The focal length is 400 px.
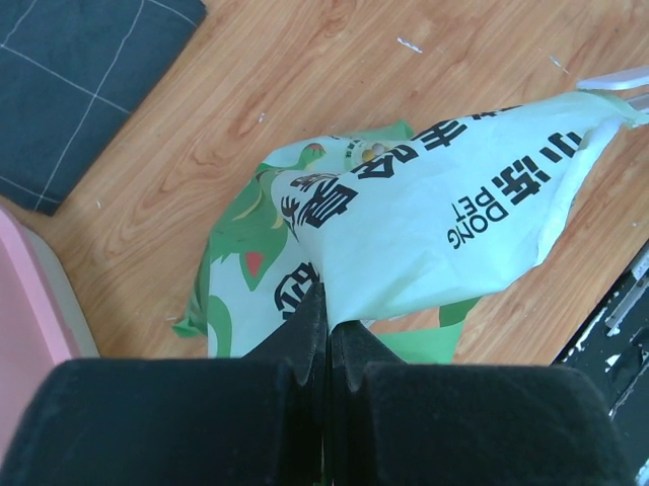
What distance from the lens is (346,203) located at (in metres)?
0.133

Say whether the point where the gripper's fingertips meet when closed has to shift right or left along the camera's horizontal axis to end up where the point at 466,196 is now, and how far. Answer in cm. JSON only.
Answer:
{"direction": "right", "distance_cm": 4.6}

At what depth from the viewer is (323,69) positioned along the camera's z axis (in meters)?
0.367

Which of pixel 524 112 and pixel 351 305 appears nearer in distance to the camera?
pixel 351 305

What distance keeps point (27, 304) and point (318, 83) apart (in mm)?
289

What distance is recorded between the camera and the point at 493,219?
0.424ft

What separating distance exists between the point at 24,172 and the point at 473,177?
362mm

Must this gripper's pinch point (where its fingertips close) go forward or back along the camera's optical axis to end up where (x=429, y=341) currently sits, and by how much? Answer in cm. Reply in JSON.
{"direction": "forward", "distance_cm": 2.2}

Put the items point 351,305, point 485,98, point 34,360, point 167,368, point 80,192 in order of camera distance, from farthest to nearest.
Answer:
point 485,98, point 80,192, point 34,360, point 351,305, point 167,368

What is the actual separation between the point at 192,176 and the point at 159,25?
0.131 m

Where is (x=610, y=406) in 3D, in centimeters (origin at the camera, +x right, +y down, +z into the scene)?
(25.9, 14.8, 36.2)

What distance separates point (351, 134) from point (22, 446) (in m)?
0.357

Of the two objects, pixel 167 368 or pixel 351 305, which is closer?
pixel 167 368

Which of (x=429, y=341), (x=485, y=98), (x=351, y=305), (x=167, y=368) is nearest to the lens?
(x=167, y=368)

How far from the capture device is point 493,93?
37.4cm

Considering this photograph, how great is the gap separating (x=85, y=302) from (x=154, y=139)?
6.19 inches

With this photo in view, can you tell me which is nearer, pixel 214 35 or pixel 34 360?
pixel 34 360

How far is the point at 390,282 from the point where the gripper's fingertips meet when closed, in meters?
0.039

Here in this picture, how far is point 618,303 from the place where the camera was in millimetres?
370

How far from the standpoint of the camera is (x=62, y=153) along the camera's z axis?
1.085 ft

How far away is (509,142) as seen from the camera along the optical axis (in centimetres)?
13.9

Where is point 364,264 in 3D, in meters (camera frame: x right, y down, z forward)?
(0.010, 0.005, 0.118)

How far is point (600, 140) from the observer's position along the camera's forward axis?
0.130 m

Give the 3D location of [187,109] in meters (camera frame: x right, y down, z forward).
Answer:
(-0.131, -0.125, 0.359)

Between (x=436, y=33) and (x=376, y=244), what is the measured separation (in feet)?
1.098

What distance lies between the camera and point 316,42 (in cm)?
36.8

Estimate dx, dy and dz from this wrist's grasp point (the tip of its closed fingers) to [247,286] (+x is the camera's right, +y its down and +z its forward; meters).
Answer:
(-0.041, 0.001, 0.051)
